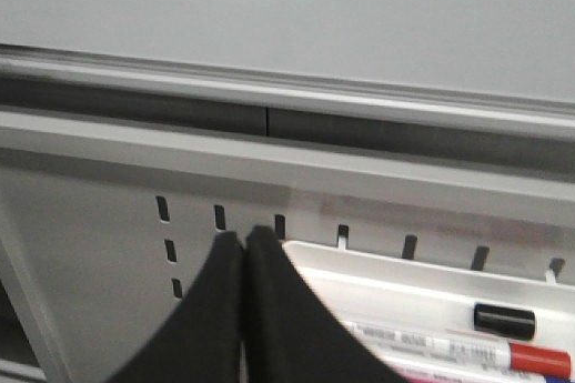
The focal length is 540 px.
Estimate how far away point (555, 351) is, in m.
0.300
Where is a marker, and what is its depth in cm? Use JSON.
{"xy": [459, 348], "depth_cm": 30.8}
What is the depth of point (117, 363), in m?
0.496
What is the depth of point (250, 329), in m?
0.095
